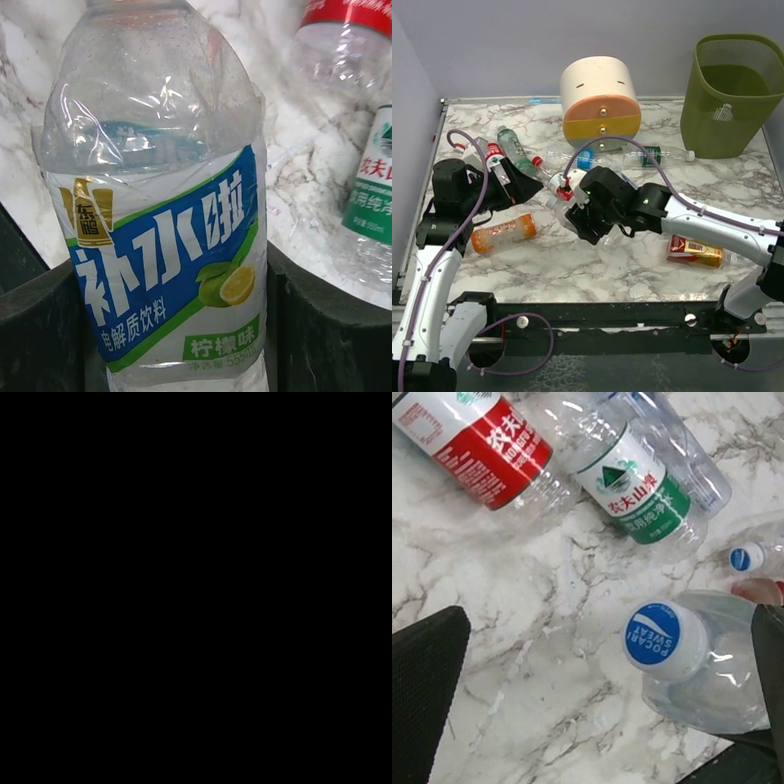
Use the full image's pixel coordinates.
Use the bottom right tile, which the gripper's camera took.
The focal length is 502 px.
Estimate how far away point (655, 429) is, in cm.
43.3
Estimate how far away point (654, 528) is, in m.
0.42
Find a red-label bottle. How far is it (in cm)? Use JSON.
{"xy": [473, 429], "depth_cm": 30.8}
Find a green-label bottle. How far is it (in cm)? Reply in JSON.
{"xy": [633, 490], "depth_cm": 40.1}
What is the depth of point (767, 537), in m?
0.56
